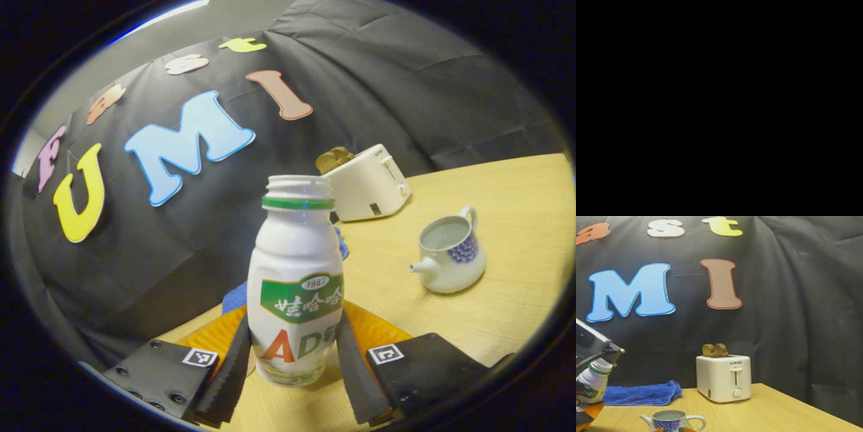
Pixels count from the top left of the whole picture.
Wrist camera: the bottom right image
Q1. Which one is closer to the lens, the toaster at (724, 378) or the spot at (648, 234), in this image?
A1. toaster at (724, 378)

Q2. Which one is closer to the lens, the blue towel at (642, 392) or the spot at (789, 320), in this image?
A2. blue towel at (642, 392)

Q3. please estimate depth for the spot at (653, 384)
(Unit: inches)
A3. 26.8

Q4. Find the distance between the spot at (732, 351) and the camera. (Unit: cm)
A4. 79.5

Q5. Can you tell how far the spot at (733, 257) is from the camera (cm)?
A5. 88.1

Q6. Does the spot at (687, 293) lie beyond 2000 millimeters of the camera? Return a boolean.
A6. false

